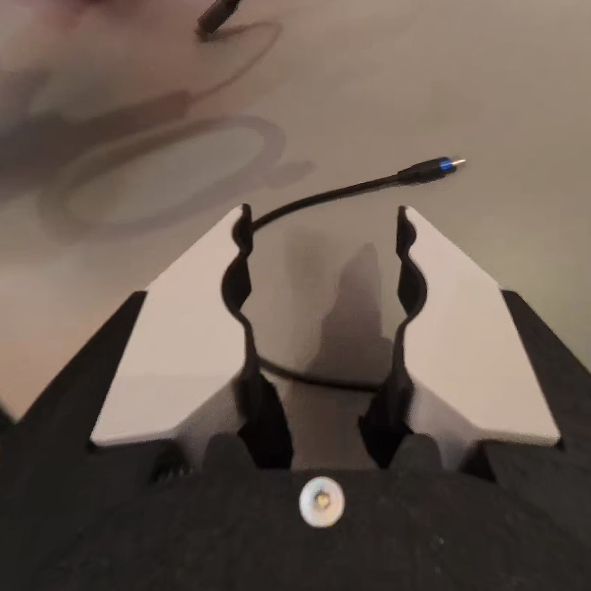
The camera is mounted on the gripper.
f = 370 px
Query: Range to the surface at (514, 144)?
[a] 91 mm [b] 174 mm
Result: b
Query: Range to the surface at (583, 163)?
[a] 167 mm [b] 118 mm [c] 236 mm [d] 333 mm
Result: a
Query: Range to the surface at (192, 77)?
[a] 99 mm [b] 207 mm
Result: b
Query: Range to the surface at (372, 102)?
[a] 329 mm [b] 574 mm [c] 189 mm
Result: c
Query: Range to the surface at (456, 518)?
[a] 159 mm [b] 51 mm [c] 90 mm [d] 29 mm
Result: b
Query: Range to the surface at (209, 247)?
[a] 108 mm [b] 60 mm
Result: a
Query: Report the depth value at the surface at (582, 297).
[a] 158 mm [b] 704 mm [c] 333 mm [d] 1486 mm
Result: a
